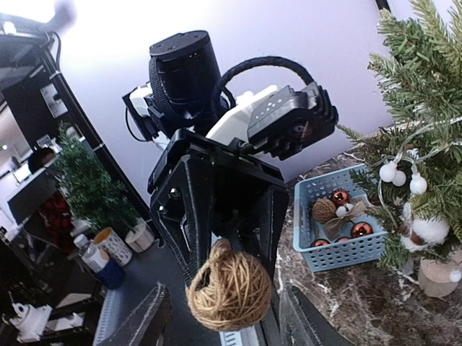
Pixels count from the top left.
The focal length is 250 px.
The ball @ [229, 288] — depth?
12.2 cm

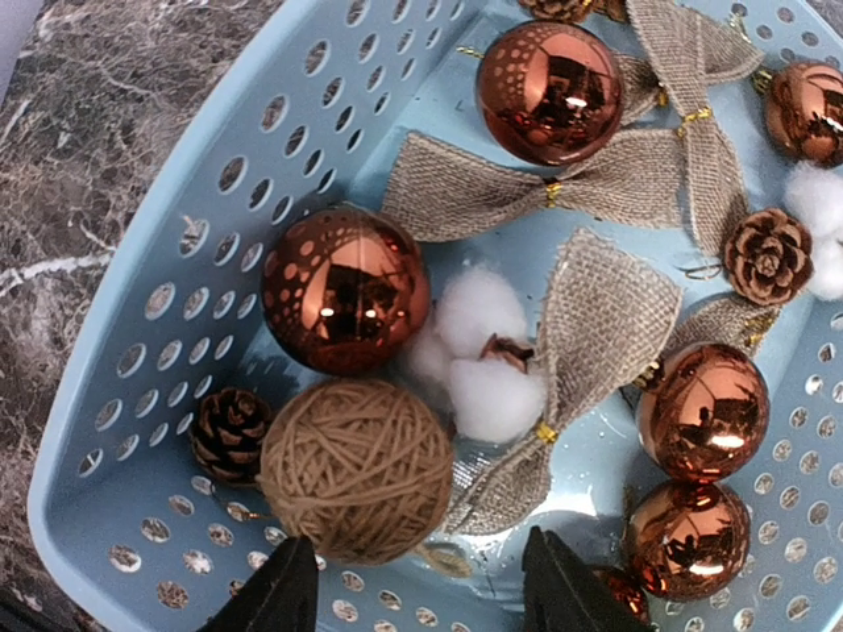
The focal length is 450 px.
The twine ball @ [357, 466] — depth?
10.3 cm

